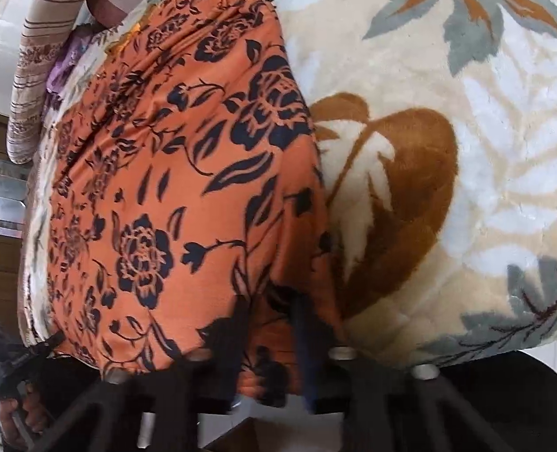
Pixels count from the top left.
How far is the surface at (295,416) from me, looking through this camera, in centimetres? 53.8 cm
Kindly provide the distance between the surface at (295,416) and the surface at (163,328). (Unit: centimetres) 55.0 cm
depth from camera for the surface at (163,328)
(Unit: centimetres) 16.6 cm
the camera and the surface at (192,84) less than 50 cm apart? yes
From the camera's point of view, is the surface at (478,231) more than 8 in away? no
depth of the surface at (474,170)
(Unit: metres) 0.095 m
